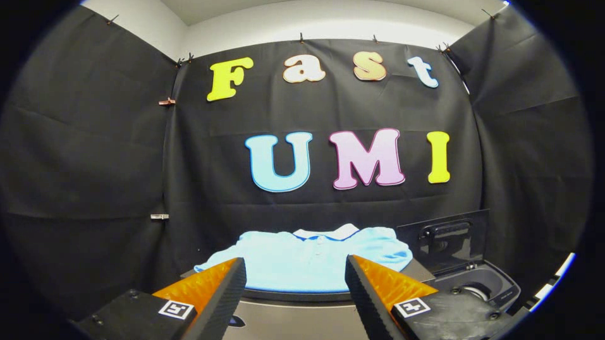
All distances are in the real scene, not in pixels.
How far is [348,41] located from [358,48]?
3.74 inches

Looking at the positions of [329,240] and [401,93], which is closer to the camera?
[329,240]

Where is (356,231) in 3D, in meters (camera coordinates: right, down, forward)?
(0.125, 0.160, 0.443)

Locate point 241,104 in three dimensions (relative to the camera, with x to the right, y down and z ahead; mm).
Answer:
(-328, -413, 1048)

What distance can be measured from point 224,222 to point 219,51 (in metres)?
1.26

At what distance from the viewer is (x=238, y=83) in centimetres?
105.7

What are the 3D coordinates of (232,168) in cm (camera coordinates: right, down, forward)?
(-35.4, -1.1, 101.7)

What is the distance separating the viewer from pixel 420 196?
3.103 feet

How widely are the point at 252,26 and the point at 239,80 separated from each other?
630 millimetres

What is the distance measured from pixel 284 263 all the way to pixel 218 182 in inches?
31.77

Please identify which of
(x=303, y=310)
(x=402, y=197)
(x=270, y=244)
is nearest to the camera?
(x=303, y=310)

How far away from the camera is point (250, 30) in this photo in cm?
113.3

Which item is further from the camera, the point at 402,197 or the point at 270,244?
the point at 402,197

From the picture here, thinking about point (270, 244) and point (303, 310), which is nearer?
point (303, 310)

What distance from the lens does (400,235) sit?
0.52 m

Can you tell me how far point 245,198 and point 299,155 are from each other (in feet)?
1.19

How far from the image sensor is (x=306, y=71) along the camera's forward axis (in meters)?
1.05

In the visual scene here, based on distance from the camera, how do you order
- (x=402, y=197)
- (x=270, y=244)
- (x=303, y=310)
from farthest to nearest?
1. (x=402, y=197)
2. (x=270, y=244)
3. (x=303, y=310)

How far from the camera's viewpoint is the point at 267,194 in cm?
99.8

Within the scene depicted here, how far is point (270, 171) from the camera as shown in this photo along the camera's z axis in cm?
100.7

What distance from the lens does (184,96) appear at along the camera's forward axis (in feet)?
3.51

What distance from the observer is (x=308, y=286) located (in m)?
0.25

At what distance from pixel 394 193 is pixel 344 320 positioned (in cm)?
83.8
